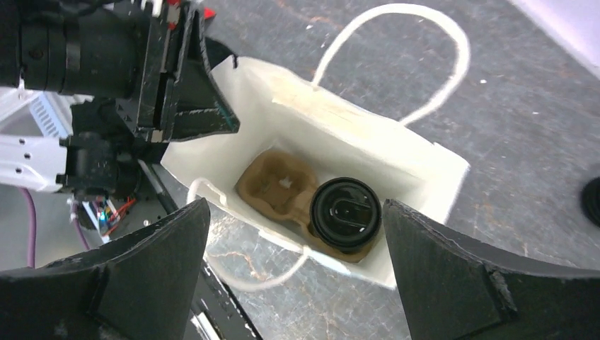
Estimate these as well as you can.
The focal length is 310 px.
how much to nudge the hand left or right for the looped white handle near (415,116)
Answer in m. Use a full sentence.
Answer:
Laterally, the looped white handle near (415,116) lies away from the gripper tips by 0.202 m right.
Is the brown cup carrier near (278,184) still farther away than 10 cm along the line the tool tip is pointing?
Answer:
yes
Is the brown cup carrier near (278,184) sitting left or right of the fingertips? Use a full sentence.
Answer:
The brown cup carrier near (278,184) lies to the gripper's left.
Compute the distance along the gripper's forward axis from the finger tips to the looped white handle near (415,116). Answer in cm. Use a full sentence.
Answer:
Ignoring sideways offset, the looped white handle near (415,116) is ahead of the fingertips along the approach axis by 32.1 cm.
